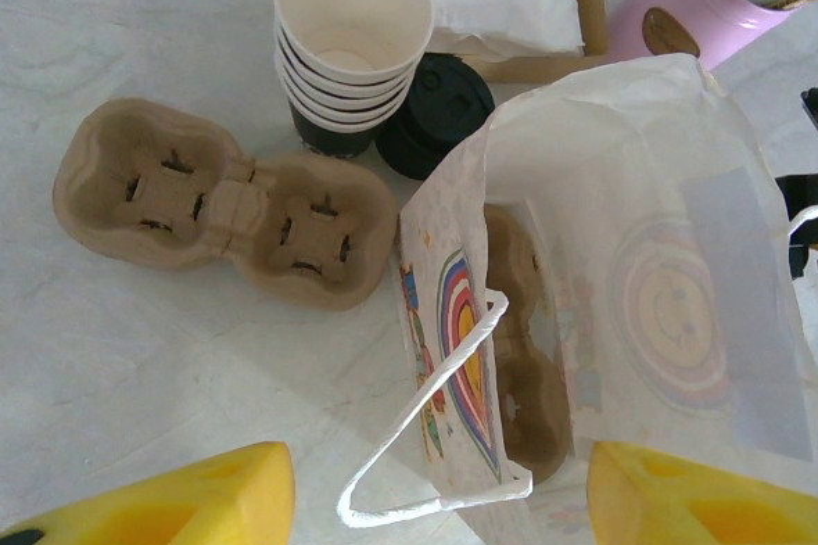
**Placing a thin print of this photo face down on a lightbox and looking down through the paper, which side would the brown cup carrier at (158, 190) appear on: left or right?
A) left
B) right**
B) right

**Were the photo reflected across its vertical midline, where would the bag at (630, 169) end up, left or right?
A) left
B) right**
A) left

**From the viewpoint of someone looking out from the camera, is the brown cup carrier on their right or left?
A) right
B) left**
B) left

